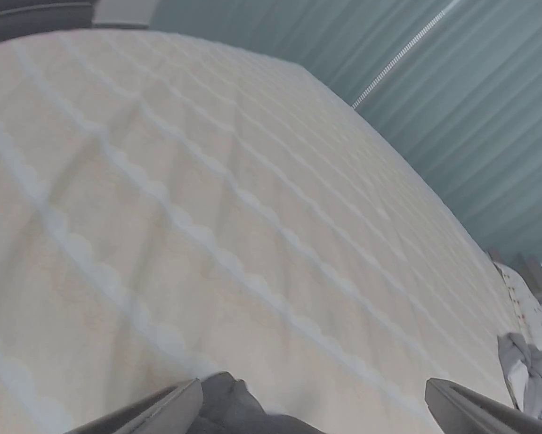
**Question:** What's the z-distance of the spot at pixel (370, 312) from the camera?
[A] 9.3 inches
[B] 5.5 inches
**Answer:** [A]

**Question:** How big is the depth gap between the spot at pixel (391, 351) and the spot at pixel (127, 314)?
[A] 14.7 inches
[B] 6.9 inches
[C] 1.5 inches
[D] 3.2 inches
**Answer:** [D]

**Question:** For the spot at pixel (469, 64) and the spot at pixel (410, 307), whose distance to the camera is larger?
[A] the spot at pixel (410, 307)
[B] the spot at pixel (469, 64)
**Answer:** [B]

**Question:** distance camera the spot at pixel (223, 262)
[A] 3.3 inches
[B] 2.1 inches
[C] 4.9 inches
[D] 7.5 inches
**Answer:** [D]

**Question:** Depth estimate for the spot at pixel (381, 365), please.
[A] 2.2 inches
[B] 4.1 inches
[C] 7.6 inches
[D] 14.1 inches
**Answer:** [C]

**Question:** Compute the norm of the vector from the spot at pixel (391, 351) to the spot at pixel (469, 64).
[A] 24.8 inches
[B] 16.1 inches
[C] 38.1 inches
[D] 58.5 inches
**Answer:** [D]

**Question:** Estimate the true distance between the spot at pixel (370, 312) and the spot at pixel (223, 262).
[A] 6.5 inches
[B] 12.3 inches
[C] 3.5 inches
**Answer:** [A]

